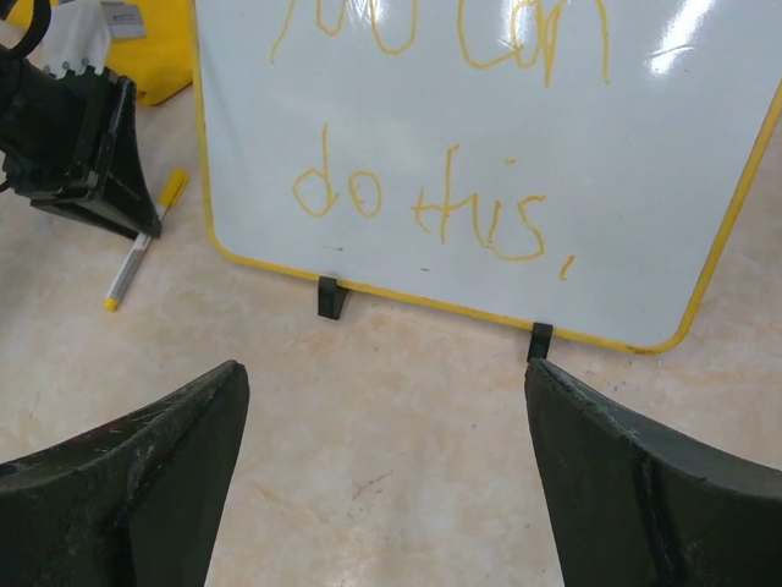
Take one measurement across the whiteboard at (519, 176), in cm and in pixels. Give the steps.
True span ≈ 34.9 cm
Endpoints: (204, 176), (750, 176)
Span in the image = 750 − 204 = 546 px
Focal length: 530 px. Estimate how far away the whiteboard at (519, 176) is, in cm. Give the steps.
Distance from the camera = focal length × true span ÷ span in the image = 530 × 34.9 ÷ 546 = 33.9 cm
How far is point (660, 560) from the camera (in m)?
0.073
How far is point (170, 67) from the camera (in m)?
0.512
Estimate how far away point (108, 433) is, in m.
0.092
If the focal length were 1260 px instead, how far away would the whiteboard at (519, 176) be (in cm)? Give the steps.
Distance from the camera = focal length × true span ÷ span in the image = 1260 × 34.9 ÷ 546 = 80.5 cm
